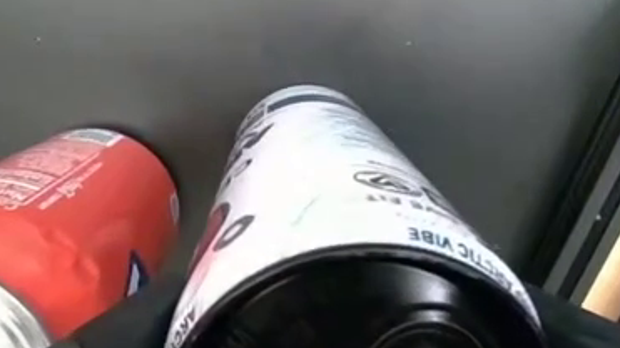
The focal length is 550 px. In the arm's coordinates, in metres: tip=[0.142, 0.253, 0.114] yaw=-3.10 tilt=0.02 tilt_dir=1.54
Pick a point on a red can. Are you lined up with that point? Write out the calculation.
Red can: pixel (4, 256)
Going straight down, the gripper lands at: (340, 285)
Offset right in the picture ≈ -0.067 m
Offset up in the picture ≈ 0.006 m
Picture right, in the arm's axes = (cos(yaw), sin(yaw)) = (cos(-3.10), sin(-3.10)) = (-0.999, -0.042)
Picture up, in the arm's axes = (-sin(yaw), cos(yaw)) = (0.042, -0.999)
Move = offset right * picture right + offset up * picture up = -0.067 * (-0.999, -0.042) + 0.006 * (0.042, -0.999) = (0.067, -0.003) m
New position = tip + move = (0.142, 0.253) + (0.067, -0.003) = (0.209, 0.250) m
Distance to move = sqrt(0.067^2 + (-0.003)^2) = 0.067 m
Lined up (within 0.02 m)? 0.067 >= 0.02, so no
